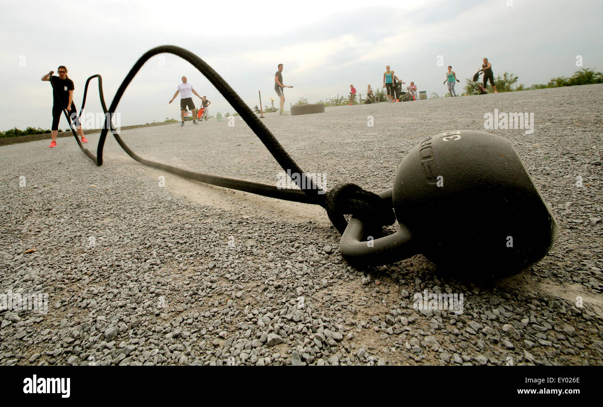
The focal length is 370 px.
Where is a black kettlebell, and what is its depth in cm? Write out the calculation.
Location: (460, 210)
Opposite edges: (349, 224), (542, 200)
Size in the image = sqrt((542 - 349)^2 + (224 - 200)^2) = 194 px
Real size: about 25.8 cm
Distance from the camera = focal length * real size / size in the image = 370 * 25.8 / 194 = 49.2 cm
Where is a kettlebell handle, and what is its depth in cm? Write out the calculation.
Location: (376, 246)
Opposite edges: (339, 246), (411, 239)
Size in the image = sqrt((411 - 339)^2 + (246 - 239)^2) = 72 px
Real size: about 10.5 cm
Distance from the camera = focal length * real size / size in the image = 370 * 10.5 / 72 = 54.0 cm
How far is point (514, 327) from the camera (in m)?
0.47
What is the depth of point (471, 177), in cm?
48.5
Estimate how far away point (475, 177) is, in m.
0.48
